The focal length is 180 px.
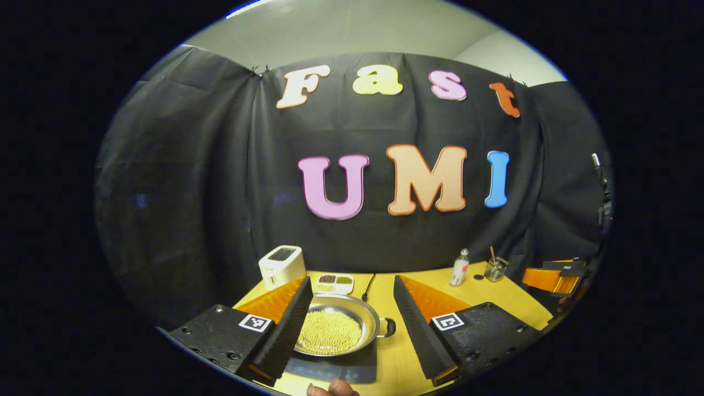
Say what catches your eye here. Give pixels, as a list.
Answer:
- side handle (390, 328)
- flat black induction cooktop (341, 367)

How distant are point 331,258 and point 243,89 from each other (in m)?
1.125

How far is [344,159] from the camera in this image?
68.7 centimetres

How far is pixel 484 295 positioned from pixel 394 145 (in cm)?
80.2

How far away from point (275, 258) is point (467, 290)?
802 mm

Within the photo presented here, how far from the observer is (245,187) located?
72.0cm

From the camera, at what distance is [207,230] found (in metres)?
0.501

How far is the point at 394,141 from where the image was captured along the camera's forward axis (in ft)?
2.162

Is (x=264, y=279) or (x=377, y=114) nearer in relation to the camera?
(x=264, y=279)

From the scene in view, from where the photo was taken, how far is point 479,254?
0.680 meters

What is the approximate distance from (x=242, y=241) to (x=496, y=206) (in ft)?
3.972

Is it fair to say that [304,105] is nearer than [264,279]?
No

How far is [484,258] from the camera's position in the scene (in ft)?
2.228

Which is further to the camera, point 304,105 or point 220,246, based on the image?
point 304,105

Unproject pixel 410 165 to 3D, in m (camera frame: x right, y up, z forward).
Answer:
(0.226, 0.157, 0.649)

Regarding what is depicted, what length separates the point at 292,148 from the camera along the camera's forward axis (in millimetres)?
720

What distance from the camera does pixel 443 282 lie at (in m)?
0.624

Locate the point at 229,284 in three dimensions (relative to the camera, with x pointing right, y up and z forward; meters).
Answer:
(-0.584, -0.447, 0.583)
